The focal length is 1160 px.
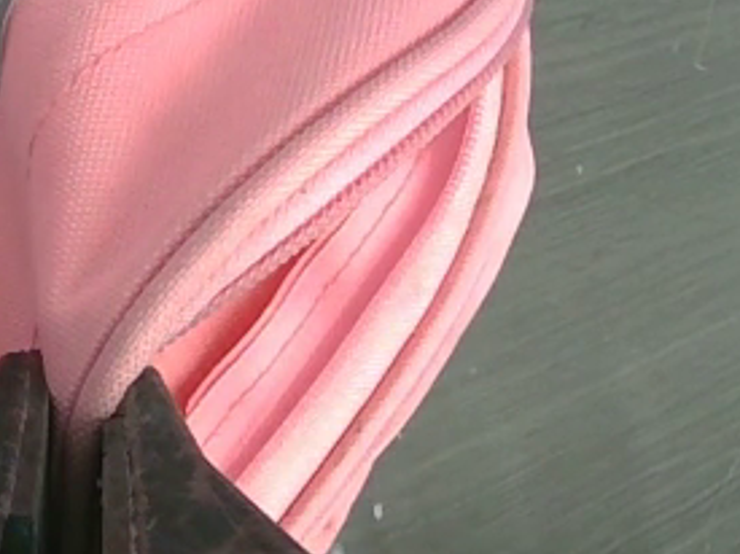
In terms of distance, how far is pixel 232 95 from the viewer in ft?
0.460

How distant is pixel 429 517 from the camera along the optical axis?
46.6 centimetres

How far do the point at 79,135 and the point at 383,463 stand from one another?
328 mm

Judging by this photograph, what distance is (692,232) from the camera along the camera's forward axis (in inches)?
22.51

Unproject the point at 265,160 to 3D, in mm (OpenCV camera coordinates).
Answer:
(-12, -13, 133)

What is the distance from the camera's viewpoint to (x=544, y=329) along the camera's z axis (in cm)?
50.9

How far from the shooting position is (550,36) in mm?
512

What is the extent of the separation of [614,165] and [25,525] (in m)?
0.471

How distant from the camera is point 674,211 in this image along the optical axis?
0.564m

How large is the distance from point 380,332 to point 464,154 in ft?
0.121

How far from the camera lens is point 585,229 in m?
0.526

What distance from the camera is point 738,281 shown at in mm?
594

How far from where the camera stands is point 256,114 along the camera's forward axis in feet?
0.452

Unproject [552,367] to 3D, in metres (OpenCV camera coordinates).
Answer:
(0.071, 0.037, 0.512)

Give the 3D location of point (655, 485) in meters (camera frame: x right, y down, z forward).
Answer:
(0.119, 0.090, 0.553)
